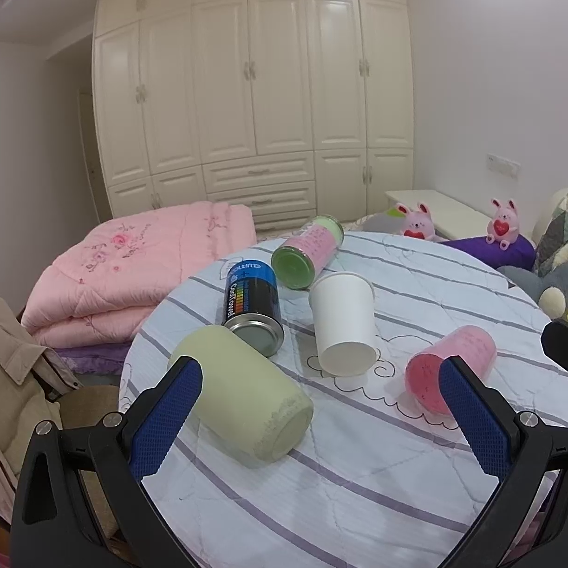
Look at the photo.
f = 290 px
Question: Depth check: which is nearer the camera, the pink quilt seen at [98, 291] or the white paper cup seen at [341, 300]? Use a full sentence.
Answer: Between the pink quilt seen at [98, 291] and the white paper cup seen at [341, 300], the lens is nearest to the white paper cup.

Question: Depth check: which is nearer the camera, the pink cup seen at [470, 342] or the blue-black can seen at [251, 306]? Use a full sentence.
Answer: Between the pink cup seen at [470, 342] and the blue-black can seen at [251, 306], the lens is nearest to the pink cup.

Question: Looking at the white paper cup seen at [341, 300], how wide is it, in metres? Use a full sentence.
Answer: The span of the white paper cup seen at [341, 300] from edge to edge is 0.056 metres.

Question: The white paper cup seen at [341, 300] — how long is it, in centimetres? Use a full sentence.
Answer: The estimated length of the white paper cup seen at [341, 300] is 10.4 centimetres.

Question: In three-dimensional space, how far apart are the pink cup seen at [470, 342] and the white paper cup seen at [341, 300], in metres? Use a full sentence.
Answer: The pink cup seen at [470, 342] and the white paper cup seen at [341, 300] are 0.127 metres apart.

